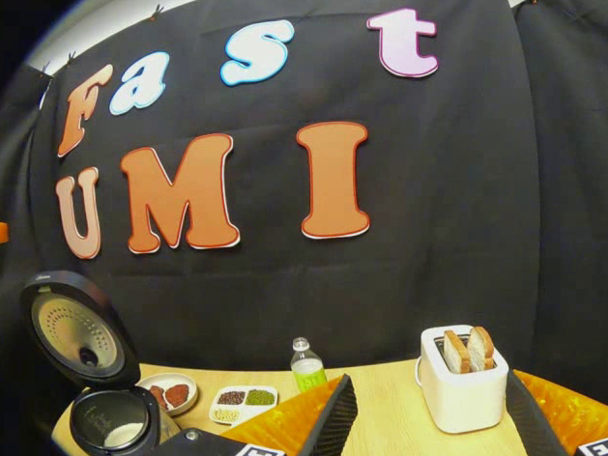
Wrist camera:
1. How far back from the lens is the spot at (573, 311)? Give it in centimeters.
52.5 cm
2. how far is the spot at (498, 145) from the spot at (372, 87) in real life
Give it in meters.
0.375 m
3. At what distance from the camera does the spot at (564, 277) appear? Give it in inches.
22.3 in
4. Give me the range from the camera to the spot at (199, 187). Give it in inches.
29.6 in
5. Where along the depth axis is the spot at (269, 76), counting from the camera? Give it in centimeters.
71.0 cm
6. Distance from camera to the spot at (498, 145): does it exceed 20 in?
yes
